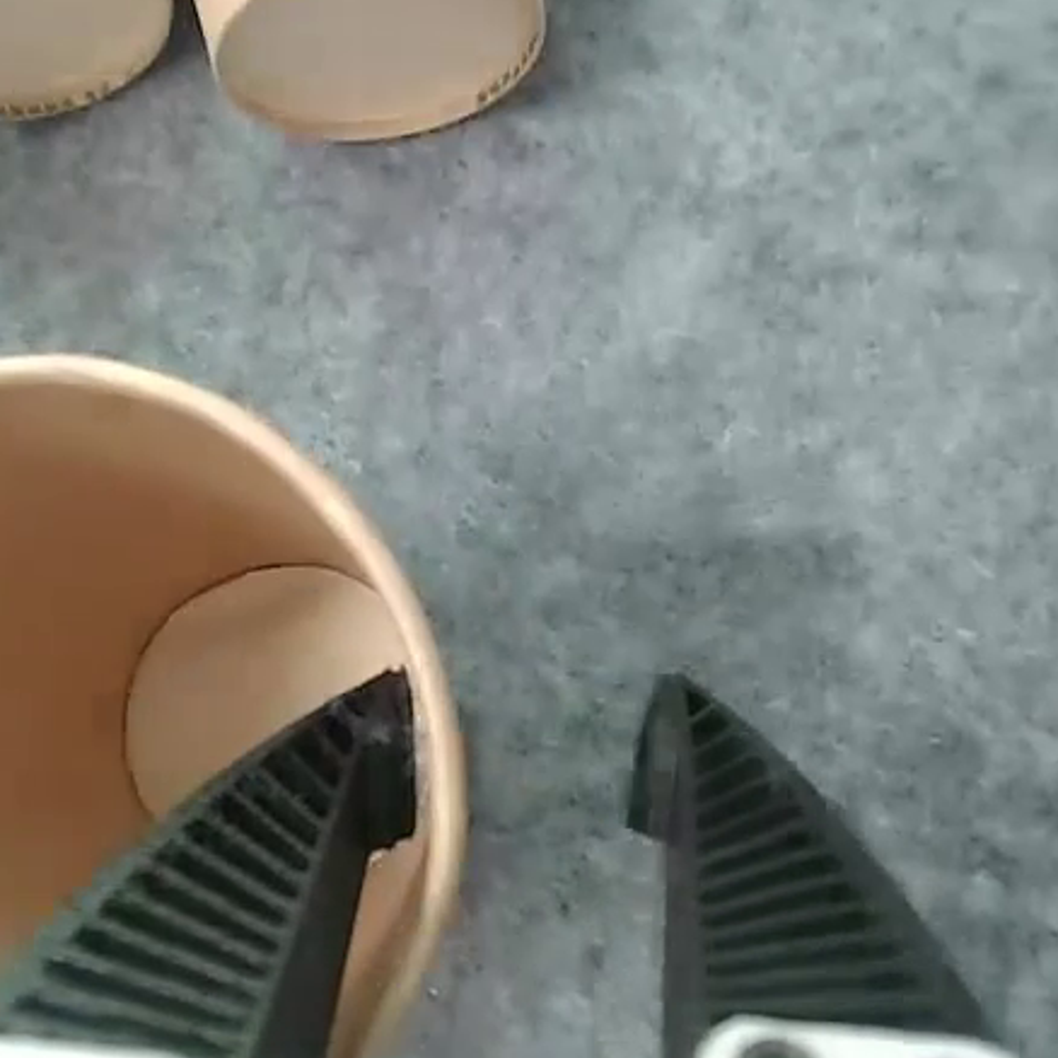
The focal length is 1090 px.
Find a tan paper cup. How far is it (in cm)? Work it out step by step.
Location: (341, 49)
Edge pixels: (211, 49), (539, 49)
Span in pixels = 539 - 211 = 328 px
Real span ≈ 5.6 cm
Depth = focal length × real span / span in pixels = 1090 × 5.6 / 328 = 18.6 cm
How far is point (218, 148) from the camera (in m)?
0.221
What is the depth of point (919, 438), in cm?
18.8
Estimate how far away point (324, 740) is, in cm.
11.7
